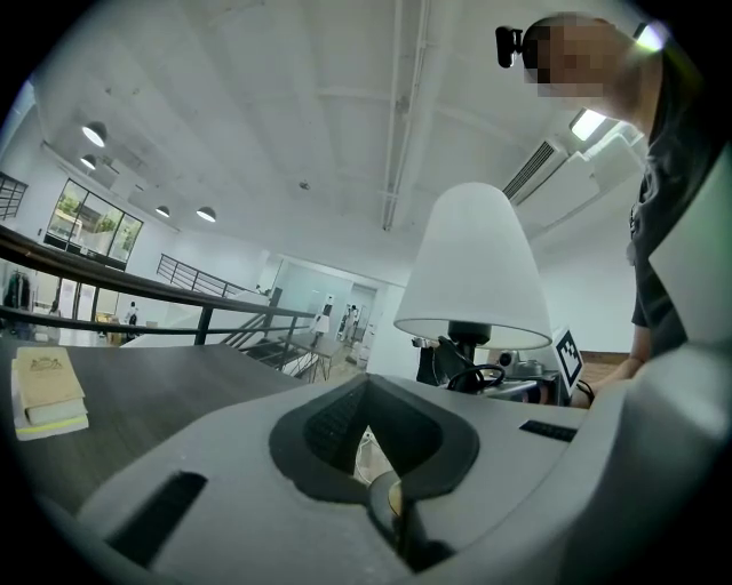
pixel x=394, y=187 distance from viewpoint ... 2714 mm
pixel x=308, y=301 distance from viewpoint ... 5009 mm
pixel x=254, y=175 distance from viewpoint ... 3266 mm
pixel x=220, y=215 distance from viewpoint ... 4045 mm
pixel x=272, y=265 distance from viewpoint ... 4699 mm
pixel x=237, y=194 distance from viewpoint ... 3877 mm
